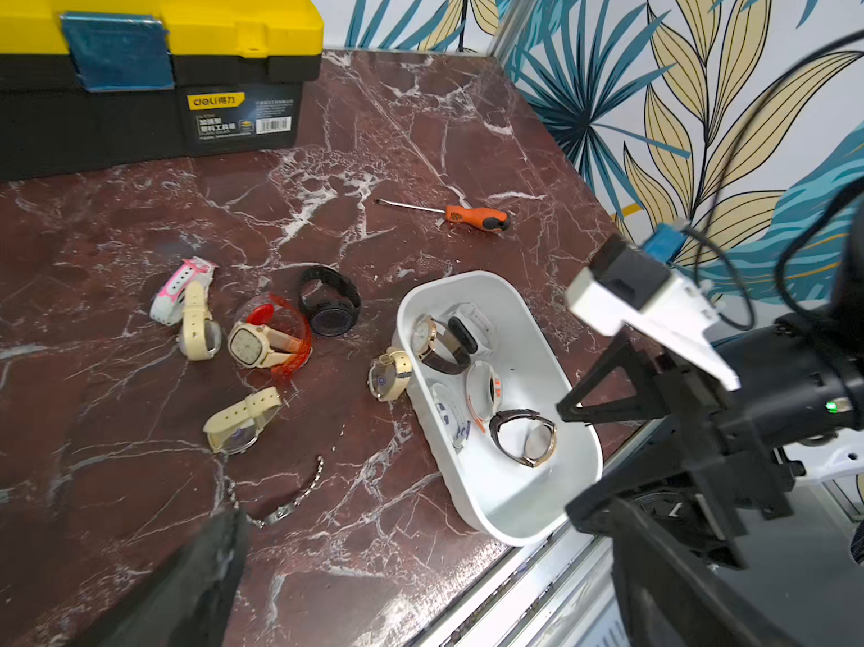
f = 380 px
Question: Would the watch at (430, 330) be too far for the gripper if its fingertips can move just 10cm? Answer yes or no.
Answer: Yes.

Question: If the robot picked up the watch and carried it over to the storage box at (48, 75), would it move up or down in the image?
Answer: Up.

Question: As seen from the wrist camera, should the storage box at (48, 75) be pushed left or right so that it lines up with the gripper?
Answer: Right.

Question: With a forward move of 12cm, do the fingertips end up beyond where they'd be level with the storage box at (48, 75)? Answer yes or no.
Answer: No.

